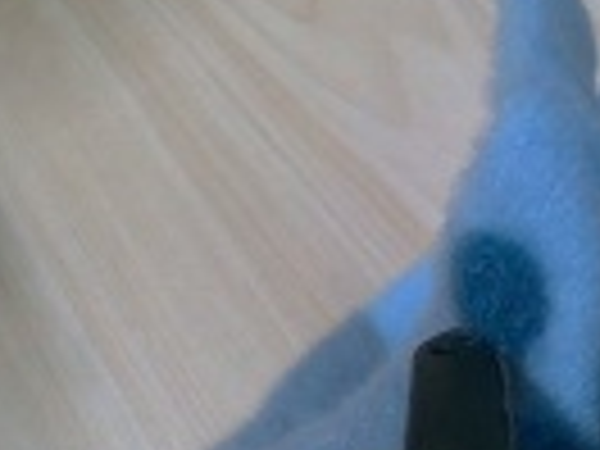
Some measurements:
From where the picture was taken, the spot at (347, 338) is about 8.6 inches away.
Going straight from the spot at (134, 297) to the spot at (279, 202) covers 1.6 inches.
From the viewpoint of this photo, the spot at (284, 347) is 8.7 inches away.
A straight line from the spot at (265, 279) to the spot at (143, 75) would be 2.8 inches long.
The distance from the camera to the spot at (279, 202) is 9.4 inches.
The actual distance between the spot at (284, 347) and the spot at (347, 338) is close to 0.6 inches.
